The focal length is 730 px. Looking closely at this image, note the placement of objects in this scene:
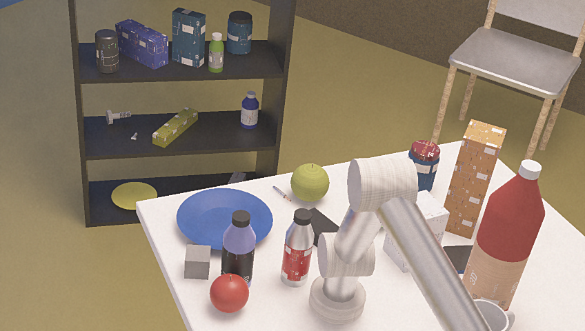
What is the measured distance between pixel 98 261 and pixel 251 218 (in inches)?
45.42

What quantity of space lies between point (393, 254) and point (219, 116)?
55.15 inches

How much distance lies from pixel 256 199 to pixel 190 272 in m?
0.23

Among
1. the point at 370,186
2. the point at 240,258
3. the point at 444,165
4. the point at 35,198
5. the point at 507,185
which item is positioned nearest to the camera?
the point at 370,186

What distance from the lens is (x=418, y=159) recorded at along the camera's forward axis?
1.49m

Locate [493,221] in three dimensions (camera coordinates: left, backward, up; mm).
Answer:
(-310, -1131, -86)

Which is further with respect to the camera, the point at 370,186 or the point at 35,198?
the point at 35,198

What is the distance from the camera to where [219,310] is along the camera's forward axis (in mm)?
1196

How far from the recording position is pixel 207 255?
4.123 feet

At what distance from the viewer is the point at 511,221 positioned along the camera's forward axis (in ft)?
3.64

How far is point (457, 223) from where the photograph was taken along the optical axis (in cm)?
142.3

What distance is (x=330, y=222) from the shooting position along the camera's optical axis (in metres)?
1.38

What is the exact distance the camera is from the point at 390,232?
97.6 centimetres

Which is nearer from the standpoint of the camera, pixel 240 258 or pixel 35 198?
pixel 240 258

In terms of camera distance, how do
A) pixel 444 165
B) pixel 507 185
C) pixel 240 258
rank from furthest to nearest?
1. pixel 444 165
2. pixel 240 258
3. pixel 507 185

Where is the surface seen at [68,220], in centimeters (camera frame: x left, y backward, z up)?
(77.6, -254.1, -19.0)

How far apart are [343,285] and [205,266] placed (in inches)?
9.41

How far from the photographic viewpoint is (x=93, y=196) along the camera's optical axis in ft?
8.64

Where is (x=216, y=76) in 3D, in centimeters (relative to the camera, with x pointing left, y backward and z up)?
(23.9, -229.7, 27.8)

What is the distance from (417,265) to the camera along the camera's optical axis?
96.0 centimetres

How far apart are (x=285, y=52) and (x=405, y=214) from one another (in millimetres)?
1422

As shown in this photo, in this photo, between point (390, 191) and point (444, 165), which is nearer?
point (390, 191)

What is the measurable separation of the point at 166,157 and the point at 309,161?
573 millimetres
